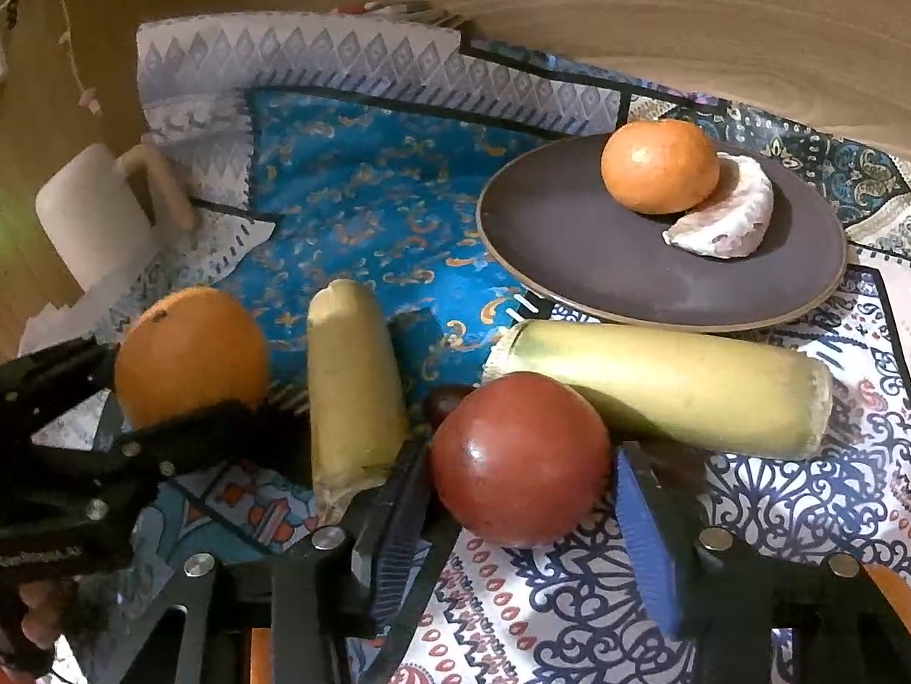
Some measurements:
Is the patterned cloth @ (785,517) less or more of a hazard to an arm working on the right side of the view than to one on the left? more
Suppose someone pokes the patterned cloth @ (785,517) so it slides right in the picture; does it go toward the centre or away from the centre of the frame? away from the centre
Within the frame, could more equal-width items be lined up side by side to the right of the dark plate @ (604,278) than to its left? no
